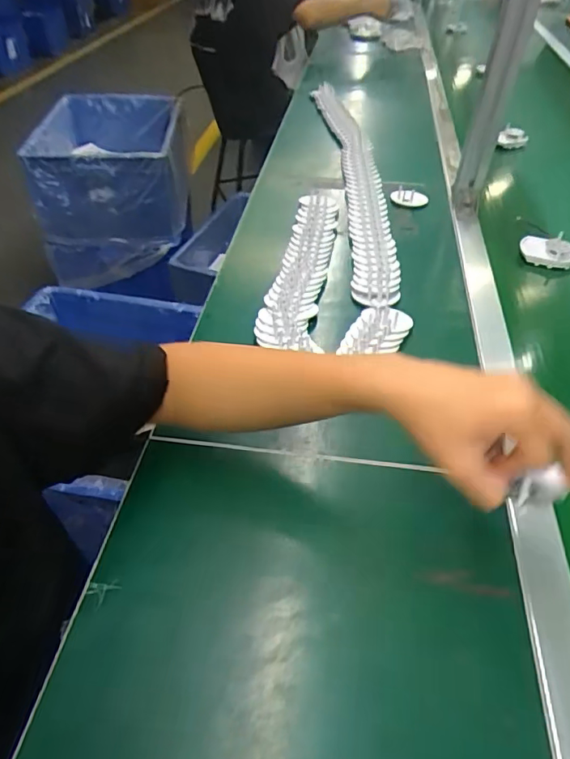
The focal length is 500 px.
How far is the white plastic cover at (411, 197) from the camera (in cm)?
86.8
